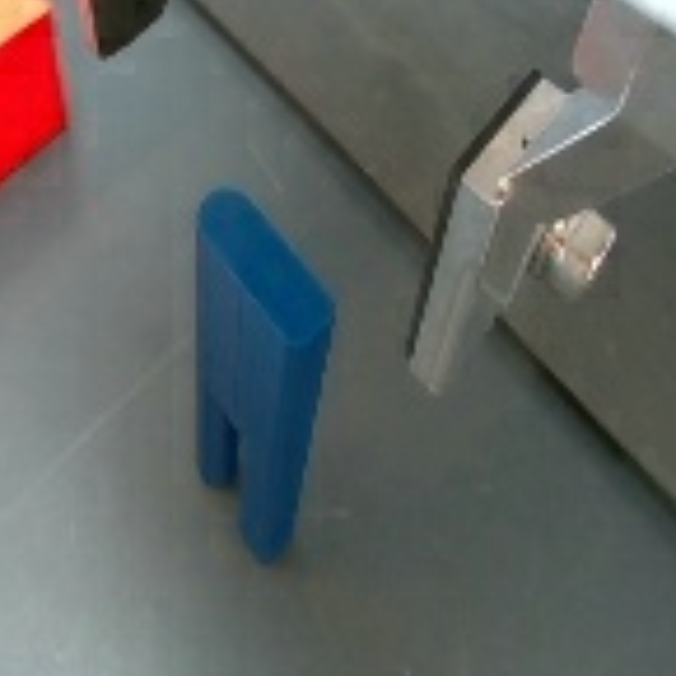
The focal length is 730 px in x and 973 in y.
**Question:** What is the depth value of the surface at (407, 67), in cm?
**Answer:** About 30.5cm

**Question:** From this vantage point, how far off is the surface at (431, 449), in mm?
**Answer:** About 273mm

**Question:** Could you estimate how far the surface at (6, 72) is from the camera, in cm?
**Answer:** About 27.0cm

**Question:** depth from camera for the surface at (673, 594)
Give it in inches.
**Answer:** About 10.4in

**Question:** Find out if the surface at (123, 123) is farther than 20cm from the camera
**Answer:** Yep

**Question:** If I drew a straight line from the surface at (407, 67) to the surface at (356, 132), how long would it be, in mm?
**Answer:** About 29mm

